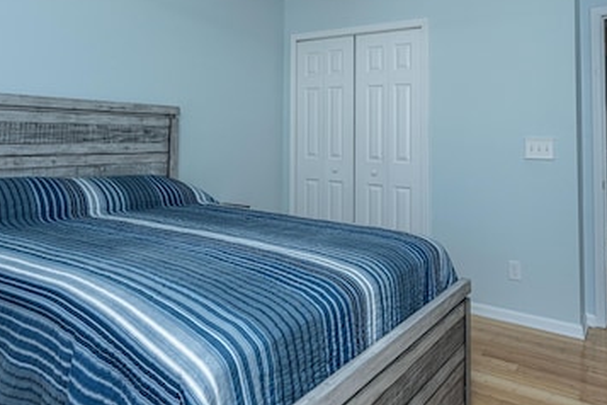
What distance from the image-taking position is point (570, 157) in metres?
3.27

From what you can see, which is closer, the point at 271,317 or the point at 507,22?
the point at 271,317

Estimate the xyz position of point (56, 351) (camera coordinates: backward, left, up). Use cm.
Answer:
(-114, 59, -35)

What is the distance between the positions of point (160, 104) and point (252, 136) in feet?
3.31

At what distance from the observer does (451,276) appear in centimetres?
215

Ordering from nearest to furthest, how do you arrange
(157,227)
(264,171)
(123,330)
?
(123,330), (157,227), (264,171)

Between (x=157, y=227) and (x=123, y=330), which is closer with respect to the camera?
(x=123, y=330)

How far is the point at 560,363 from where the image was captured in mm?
2920

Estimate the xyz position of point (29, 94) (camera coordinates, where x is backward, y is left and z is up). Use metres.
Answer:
(-2.41, 1.43, 0.56)

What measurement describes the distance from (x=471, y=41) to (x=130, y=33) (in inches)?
91.2

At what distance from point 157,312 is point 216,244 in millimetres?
670

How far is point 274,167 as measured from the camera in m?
4.27

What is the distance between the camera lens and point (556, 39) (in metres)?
3.27

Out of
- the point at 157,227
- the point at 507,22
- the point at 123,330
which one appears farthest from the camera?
the point at 507,22

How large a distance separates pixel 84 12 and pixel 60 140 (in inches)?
29.6

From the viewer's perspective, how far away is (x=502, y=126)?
11.4 ft

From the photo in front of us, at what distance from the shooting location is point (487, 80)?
3.52 meters

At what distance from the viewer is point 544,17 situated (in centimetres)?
329

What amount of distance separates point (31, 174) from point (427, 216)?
2.70 m

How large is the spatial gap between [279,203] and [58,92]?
7.26ft

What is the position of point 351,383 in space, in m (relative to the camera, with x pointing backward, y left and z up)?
(-1.31, -0.11, -0.46)

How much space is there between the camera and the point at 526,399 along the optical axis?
249cm
